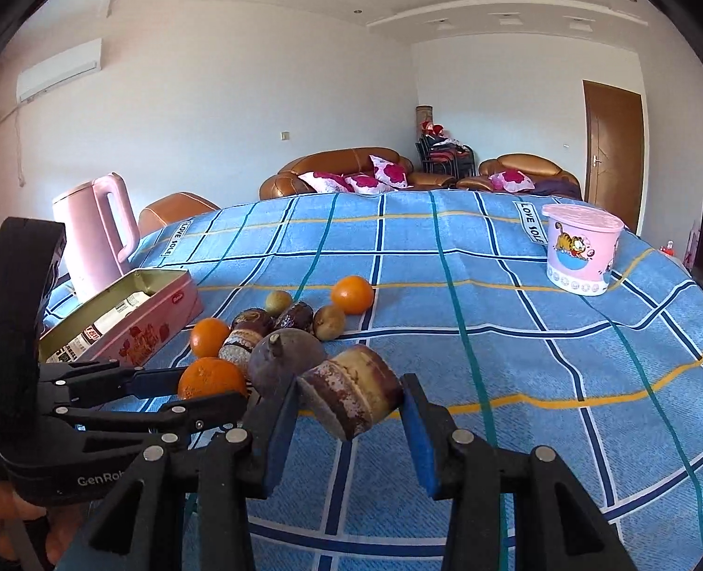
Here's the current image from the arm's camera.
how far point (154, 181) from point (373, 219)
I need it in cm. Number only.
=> 229
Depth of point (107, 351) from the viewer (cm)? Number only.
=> 18
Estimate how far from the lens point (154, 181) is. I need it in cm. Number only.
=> 182
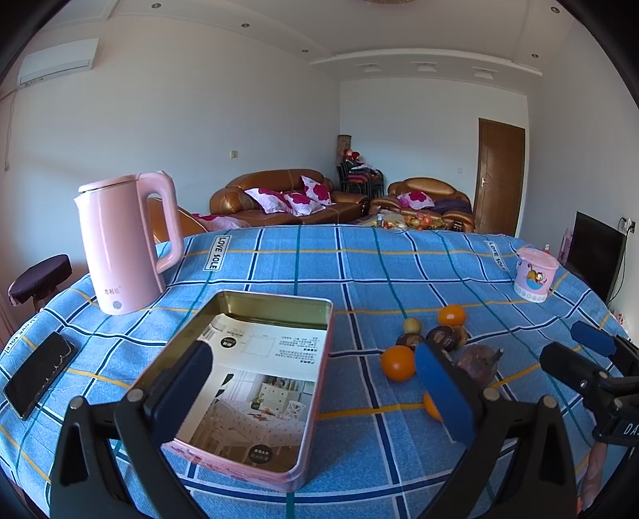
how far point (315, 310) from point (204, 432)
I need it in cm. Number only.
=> 18
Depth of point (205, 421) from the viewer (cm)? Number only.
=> 17
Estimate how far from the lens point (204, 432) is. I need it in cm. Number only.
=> 16
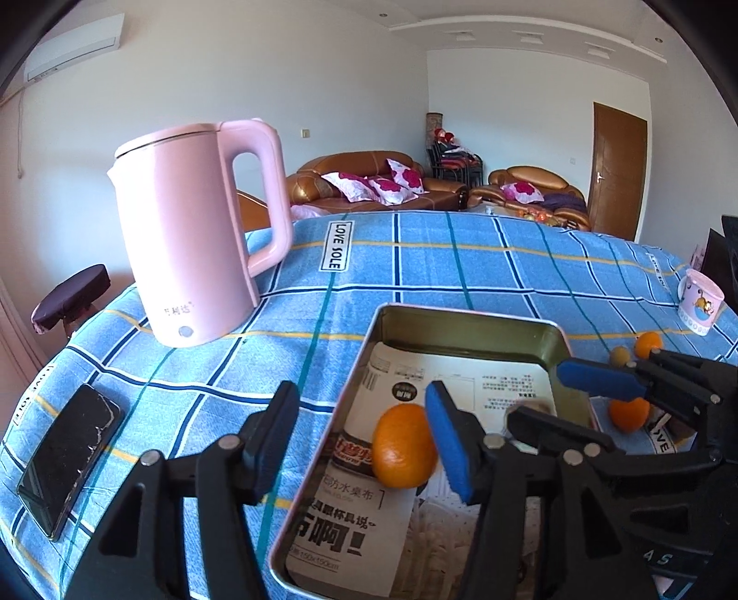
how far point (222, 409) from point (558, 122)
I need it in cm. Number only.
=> 454
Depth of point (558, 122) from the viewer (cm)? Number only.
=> 246
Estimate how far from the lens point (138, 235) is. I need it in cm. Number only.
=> 19
